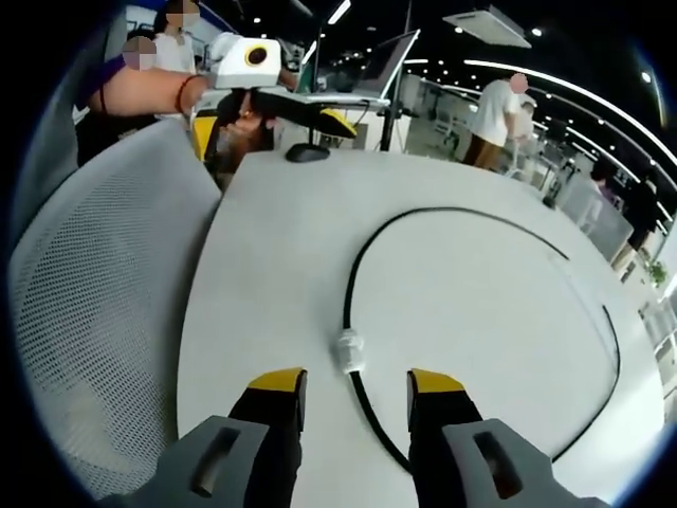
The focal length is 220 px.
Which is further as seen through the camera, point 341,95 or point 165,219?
point 341,95

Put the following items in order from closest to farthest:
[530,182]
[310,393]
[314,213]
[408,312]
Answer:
[310,393], [408,312], [314,213], [530,182]

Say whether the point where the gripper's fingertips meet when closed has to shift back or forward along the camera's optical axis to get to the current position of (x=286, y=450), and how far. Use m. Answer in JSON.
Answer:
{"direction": "back", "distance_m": 0.075}

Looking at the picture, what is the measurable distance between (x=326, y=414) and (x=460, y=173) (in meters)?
0.653

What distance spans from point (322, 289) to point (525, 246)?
1.237 ft

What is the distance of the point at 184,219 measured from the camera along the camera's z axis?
0.226m

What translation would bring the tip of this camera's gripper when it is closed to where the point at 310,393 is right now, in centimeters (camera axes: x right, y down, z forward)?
(-3.1, 2.9, 1.1)

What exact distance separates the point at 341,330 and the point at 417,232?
7.08 inches

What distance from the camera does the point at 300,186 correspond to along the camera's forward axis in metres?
0.347

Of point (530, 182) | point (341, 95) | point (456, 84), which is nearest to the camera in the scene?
point (341, 95)

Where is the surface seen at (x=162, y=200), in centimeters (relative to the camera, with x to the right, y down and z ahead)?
(-22.0, -7.4, 18.9)

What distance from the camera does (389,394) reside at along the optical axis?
142 millimetres

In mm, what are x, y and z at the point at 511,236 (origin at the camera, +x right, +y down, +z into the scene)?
(304, -50, 339)

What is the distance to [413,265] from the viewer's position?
0.244 metres

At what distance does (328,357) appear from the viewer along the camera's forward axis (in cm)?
15.9

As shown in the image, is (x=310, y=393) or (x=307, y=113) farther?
(x=307, y=113)

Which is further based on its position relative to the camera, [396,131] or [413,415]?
[396,131]

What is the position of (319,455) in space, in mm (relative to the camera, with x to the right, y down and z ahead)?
(-19, 124, 104)

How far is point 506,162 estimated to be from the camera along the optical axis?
6.117 ft

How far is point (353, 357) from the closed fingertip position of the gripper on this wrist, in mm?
24

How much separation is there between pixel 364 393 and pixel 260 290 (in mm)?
126

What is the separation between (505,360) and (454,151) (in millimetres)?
4545

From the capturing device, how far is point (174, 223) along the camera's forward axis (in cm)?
20.7

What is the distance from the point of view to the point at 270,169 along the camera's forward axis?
1.289 ft

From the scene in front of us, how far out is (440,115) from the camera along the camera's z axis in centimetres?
364.7

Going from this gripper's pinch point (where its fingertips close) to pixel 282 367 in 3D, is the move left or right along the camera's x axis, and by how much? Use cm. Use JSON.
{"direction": "left", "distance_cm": 5.2}

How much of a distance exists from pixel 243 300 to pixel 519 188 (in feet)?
3.008
